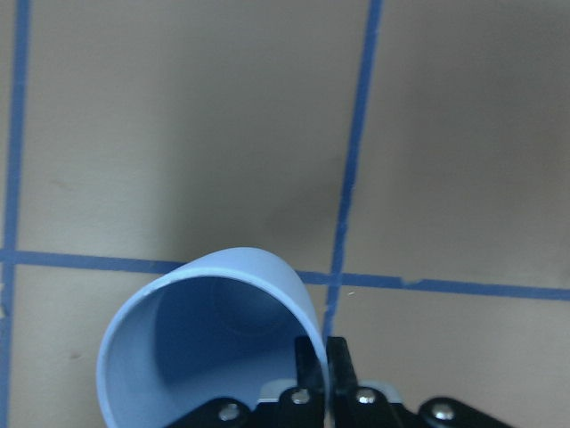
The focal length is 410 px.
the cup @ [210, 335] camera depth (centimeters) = 22.7
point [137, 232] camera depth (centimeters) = 30.3
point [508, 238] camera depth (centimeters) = 33.7
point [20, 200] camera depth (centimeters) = 29.1
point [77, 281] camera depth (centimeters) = 30.2
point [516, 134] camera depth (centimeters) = 32.7
